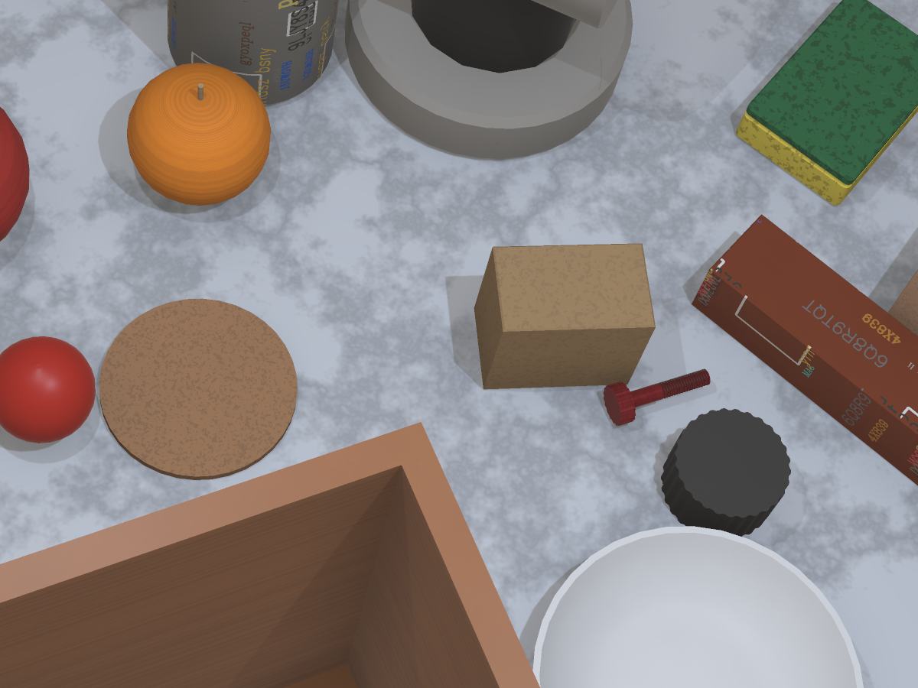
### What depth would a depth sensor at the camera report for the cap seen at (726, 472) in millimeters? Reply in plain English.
Looks like 883 mm.

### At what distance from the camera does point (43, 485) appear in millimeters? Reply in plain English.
Approximately 868 mm.

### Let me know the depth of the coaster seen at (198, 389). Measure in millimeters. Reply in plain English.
The coaster seen at (198, 389) sits about 894 mm away.

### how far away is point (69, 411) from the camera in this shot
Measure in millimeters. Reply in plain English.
Its depth is about 848 mm.

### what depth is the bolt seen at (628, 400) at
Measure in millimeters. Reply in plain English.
I'd say 904 mm.

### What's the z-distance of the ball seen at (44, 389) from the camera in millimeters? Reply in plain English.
Approximately 840 mm.

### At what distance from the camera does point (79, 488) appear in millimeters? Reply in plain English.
Maybe 869 mm.

